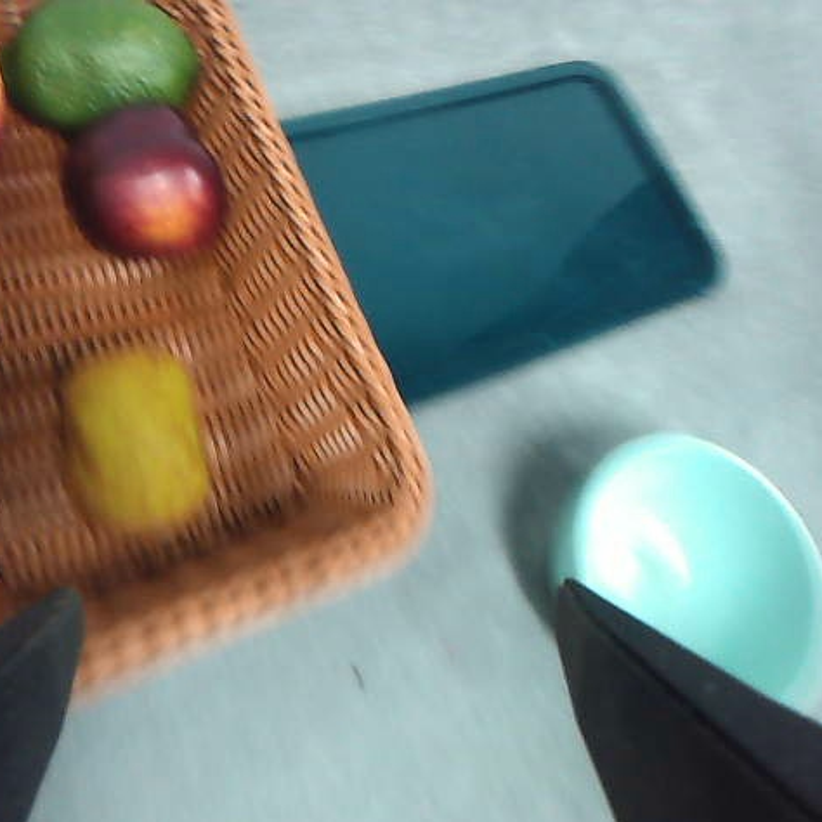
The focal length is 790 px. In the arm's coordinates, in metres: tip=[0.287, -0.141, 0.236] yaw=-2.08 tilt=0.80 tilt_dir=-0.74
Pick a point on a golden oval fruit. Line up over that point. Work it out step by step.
Golden oval fruit: pixel (137, 439)
Spot straight below the gripper: (203, 703)
Offset right in the image ~ -0.035 m
Offset up in the image ~ 0.086 m
Image right, in the arm's axes = (cos(yaw), sin(yaw)) = (cos(-2.08), sin(-2.08)) = (-0.487, -0.873)
Image up, in the arm's axes = (-sin(yaw), cos(yaw)) = (0.873, -0.487)
Move = offset right * image right + offset up * image up = -0.035 * (-0.487, -0.873) + 0.086 * (0.873, -0.487) = (0.092, -0.011) m
New position = tip + move = (0.287, -0.141) + (0.092, -0.011) = (0.379, -0.152) m
Length of the move = sqrt(0.092**2 + (-0.011)**2) = 0.093 m
Lined up already (within 0.02 m)? 0.093 >= 0.02, so no
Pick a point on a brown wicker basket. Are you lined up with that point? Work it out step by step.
Brown wicker basket: pixel (326, 371)
Spot straight below the gripper: (203, 703)
Offset right in the image ~ 0.038 m
Offset up in the image ~ 0.125 m
Image right, in the arm's axes = (cos(yaw), sin(yaw)) = (cos(-2.08), sin(-2.08)) = (-0.487, -0.873)
Image up, in the arm's axes = (-sin(yaw), cos(yaw)) = (0.873, -0.487)
Move = offset right * image right + offset up * image up = 0.038 * (-0.487, -0.873) + 0.125 * (0.873, -0.487) = (0.091, -0.094) m
New position = tip + move = (0.287, -0.141) + (0.091, -0.094) = (0.378, -0.235) m
Length of the move = sqrt(0.091**2 + (-0.094)**2) = 0.131 m
Lined up (within 0.02 m)? 0.131 >= 0.02, so no
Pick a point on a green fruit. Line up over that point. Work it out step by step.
Green fruit: pixel (103, 58)
Spot straight below the gripper: (203, 703)
Offset right in the image ~ -0.063 m
Offset up in the image ~ 0.246 m
Image right, in the arm's axes = (cos(yaw), sin(yaw)) = (cos(-2.08), sin(-2.08)) = (-0.487, -0.873)
Image up, in the arm's axes = (-sin(yaw), cos(yaw)) = (0.873, -0.487)
Move = offset right * image right + offset up * image up = -0.063 * (-0.487, -0.873) + 0.246 * (0.873, -0.487) = (0.245, -0.065) m
New position = tip + move = (0.287, -0.141) + (0.245, -0.065) = (0.532, -0.206) m
Length of the move = sqrt(0.245**2 + (-0.065)**2) = 0.253 m
Lined up already (within 0.02 m)? 0.253 >= 0.02, so no
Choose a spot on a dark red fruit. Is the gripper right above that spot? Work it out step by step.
Dark red fruit: pixel (148, 179)
Spot straight below the gripper: (203, 703)
Offset right in the image ~ -0.040 m
Offset up in the image ~ 0.188 m
Image right, in the arm's axes = (cos(yaw), sin(yaw)) = (cos(-2.08), sin(-2.08)) = (-0.487, -0.873)
Image up, in the arm's axes = (-sin(yaw), cos(yaw)) = (0.873, -0.487)
Move = offset right * image right + offset up * image up = -0.040 * (-0.487, -0.873) + 0.188 * (0.873, -0.487) = (0.184, -0.057) m
New position = tip + move = (0.287, -0.141) + (0.184, -0.057) = (0.471, -0.198) m
Length of the move = sqrt(0.184**2 + (-0.057)**2) = 0.193 m
Lined up (within 0.02 m)? 0.193 >= 0.02, so no
